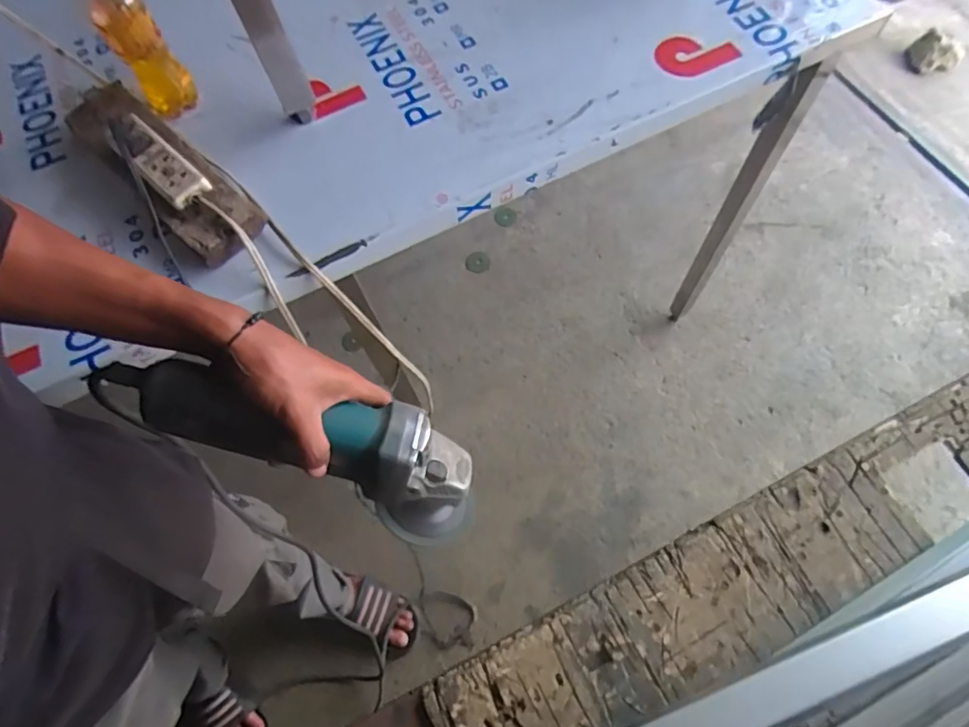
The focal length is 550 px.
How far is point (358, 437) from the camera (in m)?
0.41
